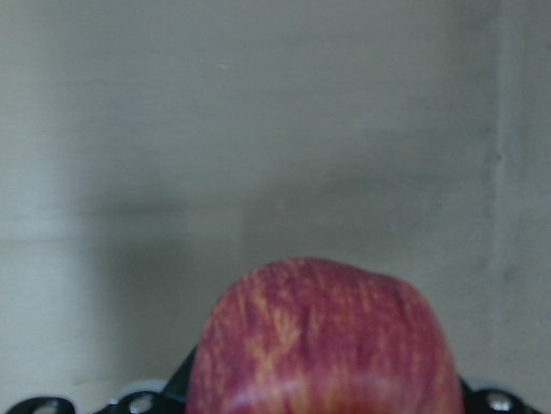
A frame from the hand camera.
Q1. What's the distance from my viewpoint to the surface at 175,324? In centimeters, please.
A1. 24.6 centimeters, roughly.

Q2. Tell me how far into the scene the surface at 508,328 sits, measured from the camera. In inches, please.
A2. Maybe 9.6 inches.

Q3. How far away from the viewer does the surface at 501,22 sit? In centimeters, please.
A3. It's about 21.2 centimeters away.

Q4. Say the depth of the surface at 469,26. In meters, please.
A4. The camera is 0.212 meters from the surface at 469,26.

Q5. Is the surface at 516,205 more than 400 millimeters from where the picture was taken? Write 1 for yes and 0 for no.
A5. 0

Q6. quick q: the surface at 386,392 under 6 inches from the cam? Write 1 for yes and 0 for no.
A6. 1

